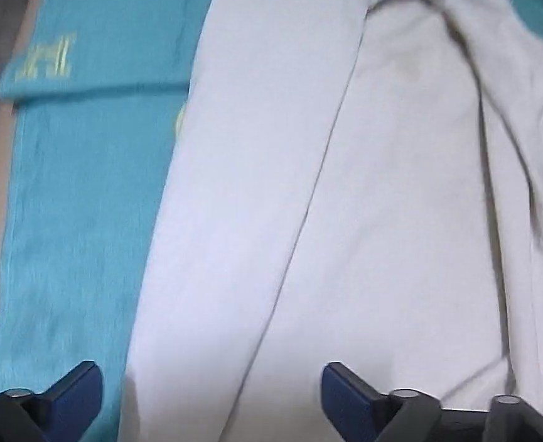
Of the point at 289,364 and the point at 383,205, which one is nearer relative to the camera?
the point at 289,364

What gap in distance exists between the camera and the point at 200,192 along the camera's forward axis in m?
0.247

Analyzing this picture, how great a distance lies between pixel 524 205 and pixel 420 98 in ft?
0.332

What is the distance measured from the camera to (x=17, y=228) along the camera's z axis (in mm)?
251

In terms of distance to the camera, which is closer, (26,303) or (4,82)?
(26,303)

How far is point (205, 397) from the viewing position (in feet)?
0.658

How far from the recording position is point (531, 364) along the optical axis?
0.214m

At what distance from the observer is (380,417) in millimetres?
102

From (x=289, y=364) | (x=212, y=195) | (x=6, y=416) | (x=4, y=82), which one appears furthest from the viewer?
(x=4, y=82)

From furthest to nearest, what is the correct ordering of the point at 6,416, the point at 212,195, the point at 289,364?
the point at 212,195, the point at 289,364, the point at 6,416

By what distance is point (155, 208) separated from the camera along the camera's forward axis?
25.8 centimetres

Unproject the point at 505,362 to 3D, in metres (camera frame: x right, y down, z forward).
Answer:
(0.129, 0.073, 0.224)

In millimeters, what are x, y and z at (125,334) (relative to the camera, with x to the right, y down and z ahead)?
(-73, 57, 224)

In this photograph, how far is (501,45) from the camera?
1.003ft

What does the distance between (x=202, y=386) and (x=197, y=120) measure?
0.498 feet

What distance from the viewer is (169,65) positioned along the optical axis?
304 millimetres

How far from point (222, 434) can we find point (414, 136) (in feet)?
0.689

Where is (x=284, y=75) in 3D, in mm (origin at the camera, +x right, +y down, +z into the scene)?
(10, -93, 293)

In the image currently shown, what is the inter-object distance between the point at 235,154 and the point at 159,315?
10.0cm

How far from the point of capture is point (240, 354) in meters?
0.210

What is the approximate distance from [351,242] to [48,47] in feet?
0.848

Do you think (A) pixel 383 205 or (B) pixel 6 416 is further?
(A) pixel 383 205
